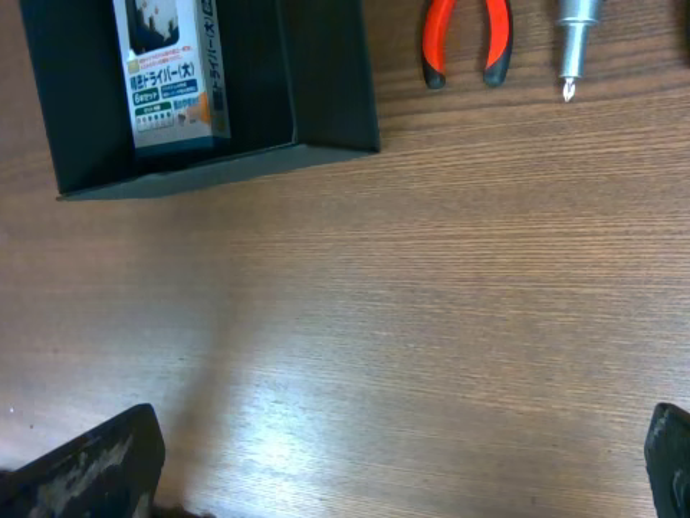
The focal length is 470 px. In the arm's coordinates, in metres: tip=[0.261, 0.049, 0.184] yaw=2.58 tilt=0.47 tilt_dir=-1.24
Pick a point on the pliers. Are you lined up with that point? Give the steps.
Pliers: pixel (434, 36)
Going straight down, the gripper lands at: (534, 276)
Offset right in the picture ≈ -0.058 m
Offset up in the picture ≈ 0.136 m
Picture right, in the arm's axes = (cos(yaw), sin(yaw)) = (cos(2.58), sin(2.58)) = (-0.846, 0.533)
Picture up, in the arm's axes = (-sin(yaw), cos(yaw)) = (-0.533, -0.846)
Move = offset right × picture right + offset up × picture up = -0.058 × (-0.846, 0.533) + 0.136 × (-0.533, -0.846) = (-0.023, -0.146) m
New position = tip + move = (0.261, 0.049) + (-0.023, -0.146) = (0.238, -0.097) m
Distance to move = √((-0.023)² + (-0.146)²) = 0.148 m
Lined up (within 0.02 m)? 0.148 ≥ 0.02, so no
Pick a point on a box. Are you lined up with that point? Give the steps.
Box: pixel (166, 28)
Going straight down, the gripper lands at: (534, 276)
Offset right in the picture ≈ -0.249 m
Offset up in the picture ≈ 0.159 m
Picture right, in the arm's axes = (cos(yaw), sin(yaw)) = (cos(2.58), sin(2.58)) = (-0.846, 0.533)
Picture up, in the arm's axes = (-sin(yaw), cos(yaw)) = (-0.533, -0.846)
Move = offset right × picture right + offset up × picture up = -0.249 × (-0.846, 0.533) + 0.159 × (-0.533, -0.846) = (0.126, -0.267) m
New position = tip + move = (0.261, 0.049) + (0.126, -0.267) = (0.387, -0.218) m
Distance to move = √(0.126² + (-0.267)²) = 0.295 m
Lined up (within 0.02 m)? 0.295 ≥ 0.02, so no
